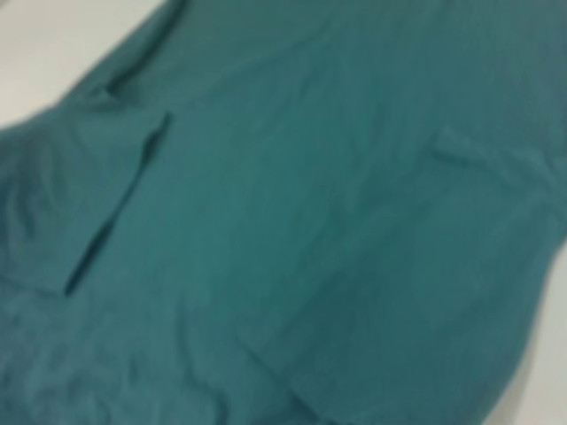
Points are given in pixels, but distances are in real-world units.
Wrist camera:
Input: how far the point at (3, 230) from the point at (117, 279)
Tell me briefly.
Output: Just about 5.3 inches.
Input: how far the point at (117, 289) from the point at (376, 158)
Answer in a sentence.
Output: That's roughly 7.7 inches.
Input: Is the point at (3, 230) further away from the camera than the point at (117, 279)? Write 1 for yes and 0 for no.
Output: 1
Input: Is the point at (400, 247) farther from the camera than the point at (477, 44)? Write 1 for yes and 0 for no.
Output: 0
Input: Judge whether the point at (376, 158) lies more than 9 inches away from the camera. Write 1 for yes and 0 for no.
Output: 1
